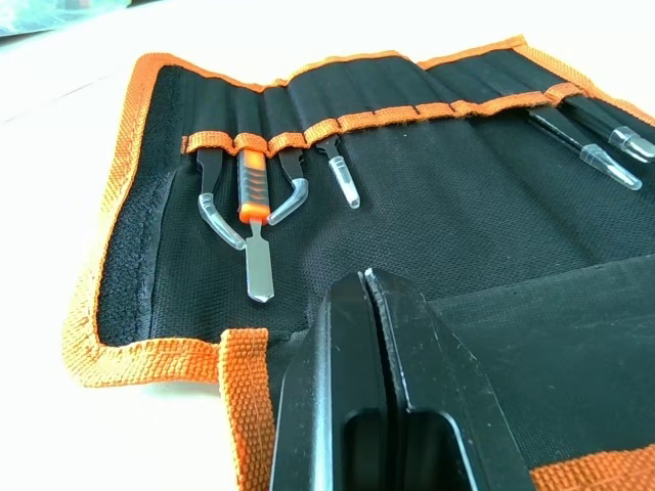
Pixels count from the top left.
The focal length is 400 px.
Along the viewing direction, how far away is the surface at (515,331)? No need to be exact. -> approximately 10 cm
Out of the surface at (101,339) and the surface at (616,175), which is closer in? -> the surface at (101,339)
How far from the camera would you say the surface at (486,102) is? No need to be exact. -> approximately 17 cm
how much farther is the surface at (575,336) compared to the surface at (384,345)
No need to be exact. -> approximately 3 cm
